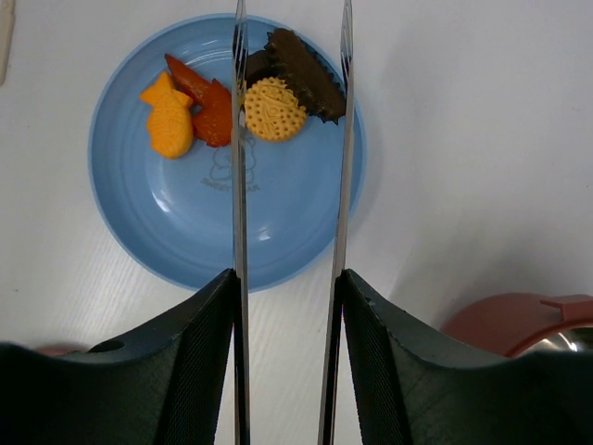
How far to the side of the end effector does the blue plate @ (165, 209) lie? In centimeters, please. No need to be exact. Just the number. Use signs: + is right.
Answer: -10
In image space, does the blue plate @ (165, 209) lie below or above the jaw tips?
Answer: above
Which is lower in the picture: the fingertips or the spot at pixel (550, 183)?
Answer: the fingertips
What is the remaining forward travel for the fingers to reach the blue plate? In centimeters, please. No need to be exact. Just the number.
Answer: 11
